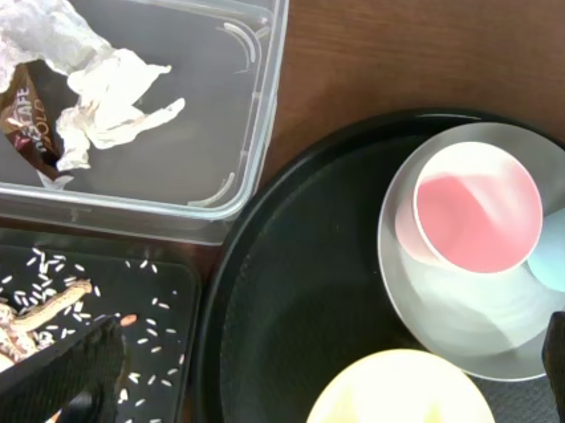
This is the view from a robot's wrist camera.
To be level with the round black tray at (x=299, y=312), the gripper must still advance 16.1 centimetres.
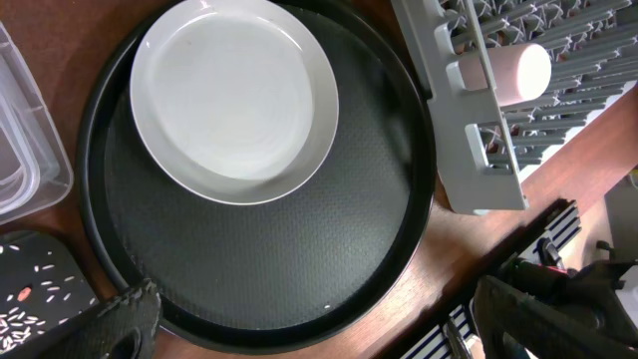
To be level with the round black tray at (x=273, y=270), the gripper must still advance 18.7 centimetres.
